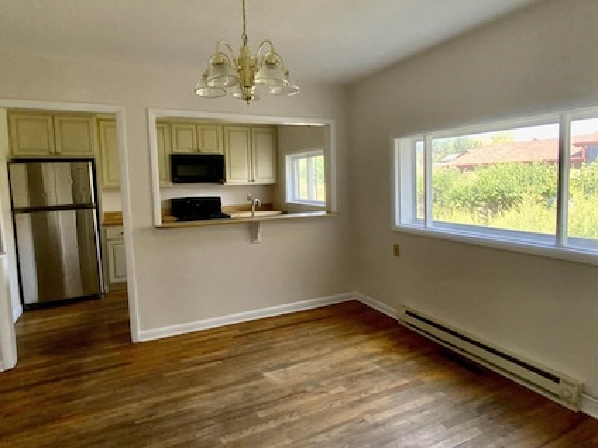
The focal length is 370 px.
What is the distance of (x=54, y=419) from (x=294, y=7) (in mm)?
2863

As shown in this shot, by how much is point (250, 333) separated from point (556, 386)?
7.50ft

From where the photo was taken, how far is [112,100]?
9.84ft

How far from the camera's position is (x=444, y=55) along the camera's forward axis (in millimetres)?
2889

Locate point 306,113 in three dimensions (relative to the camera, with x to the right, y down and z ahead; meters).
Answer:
(0.07, -1.14, 3.80)

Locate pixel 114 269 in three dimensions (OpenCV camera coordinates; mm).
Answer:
(-2410, 590, 4816)

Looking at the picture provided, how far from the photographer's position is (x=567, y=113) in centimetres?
224

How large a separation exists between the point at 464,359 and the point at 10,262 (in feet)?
14.7

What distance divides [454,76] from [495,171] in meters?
0.78

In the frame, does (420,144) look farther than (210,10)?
Yes

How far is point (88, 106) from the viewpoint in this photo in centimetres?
292

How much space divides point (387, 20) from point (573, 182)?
4.99 feet

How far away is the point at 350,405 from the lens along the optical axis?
236cm

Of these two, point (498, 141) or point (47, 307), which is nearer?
point (498, 141)

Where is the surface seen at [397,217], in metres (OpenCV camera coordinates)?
(0.93, -0.07, 3.60)

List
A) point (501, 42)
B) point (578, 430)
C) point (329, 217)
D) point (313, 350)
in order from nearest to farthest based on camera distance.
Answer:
1. point (578, 430)
2. point (501, 42)
3. point (313, 350)
4. point (329, 217)

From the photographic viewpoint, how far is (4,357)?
284 cm

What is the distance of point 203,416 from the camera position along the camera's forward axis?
2.27 m

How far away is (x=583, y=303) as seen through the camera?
87.9 inches

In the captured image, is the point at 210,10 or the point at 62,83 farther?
the point at 62,83

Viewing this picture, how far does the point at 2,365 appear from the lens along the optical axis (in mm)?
2836

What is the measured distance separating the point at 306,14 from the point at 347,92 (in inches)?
71.2

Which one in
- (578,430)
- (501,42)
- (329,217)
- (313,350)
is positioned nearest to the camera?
(578,430)
